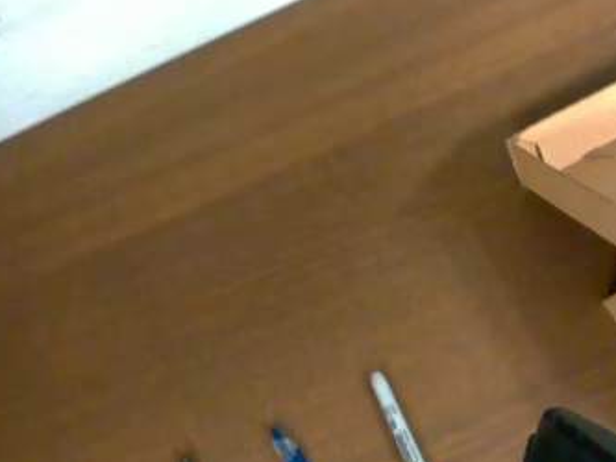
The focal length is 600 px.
Input: How far back from the lens is the surface at column 132, row 239? Round it. Spell it out.
Output: Fifty-one centimetres.
Input: Depth to the surface at column 461, row 78, please. Round it. Spell it out.
Output: Fifty-one centimetres.
Input: For the log: distance between the surface at column 102, row 169 and the surface at column 546, row 329? Round it. Spell it out.
Output: Thirty-nine centimetres.
Input: depth check: the surface at column 404, row 422 beyond the surface at column 102, row 169? (Y/N)
Output: N.
